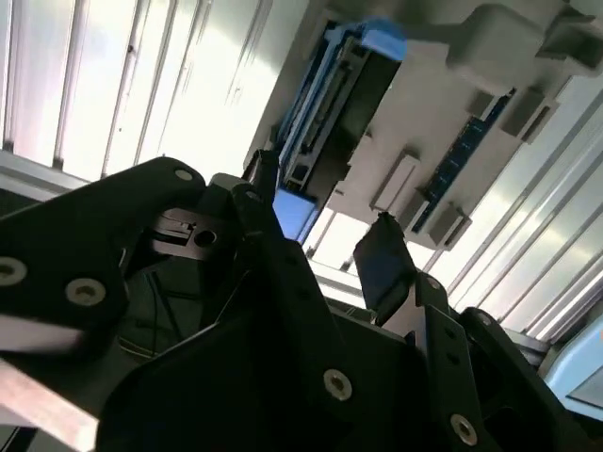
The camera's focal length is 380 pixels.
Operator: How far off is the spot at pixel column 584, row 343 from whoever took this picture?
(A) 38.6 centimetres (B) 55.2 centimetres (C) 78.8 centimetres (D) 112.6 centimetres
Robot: A
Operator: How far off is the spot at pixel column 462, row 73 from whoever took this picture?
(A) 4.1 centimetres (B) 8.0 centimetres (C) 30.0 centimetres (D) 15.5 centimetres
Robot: D
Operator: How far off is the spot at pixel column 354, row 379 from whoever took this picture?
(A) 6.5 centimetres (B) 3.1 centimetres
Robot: A
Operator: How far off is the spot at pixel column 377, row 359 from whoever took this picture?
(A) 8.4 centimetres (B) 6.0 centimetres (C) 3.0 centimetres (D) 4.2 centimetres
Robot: A
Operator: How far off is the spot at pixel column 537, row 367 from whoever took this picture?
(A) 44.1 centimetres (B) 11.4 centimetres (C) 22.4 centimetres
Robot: A
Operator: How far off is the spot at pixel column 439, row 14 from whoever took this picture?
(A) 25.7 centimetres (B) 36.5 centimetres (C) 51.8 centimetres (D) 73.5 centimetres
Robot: A
